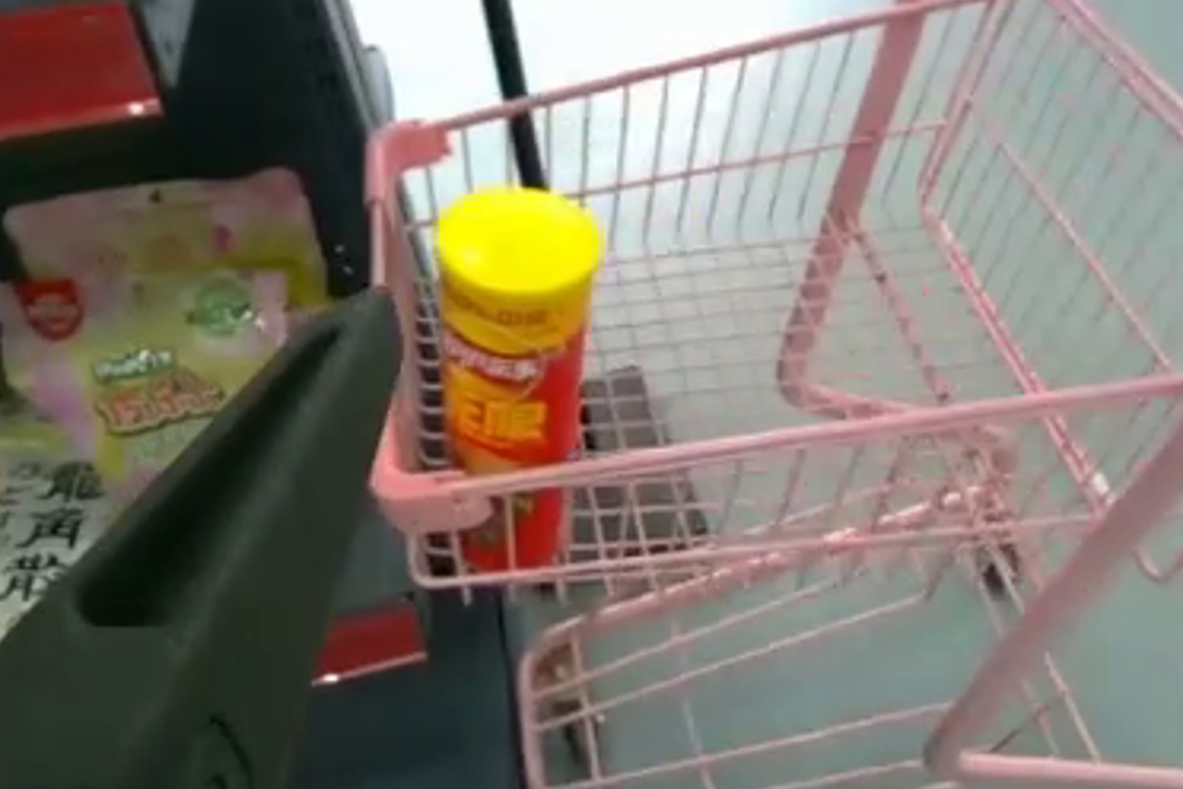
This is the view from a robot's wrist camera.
Planning a pinch grasp on the yellow lid: how wide is it in inches?
Answer:
2.6
Please report the distance between the lens and the yellow lid. [inches]
Answer:
17.0
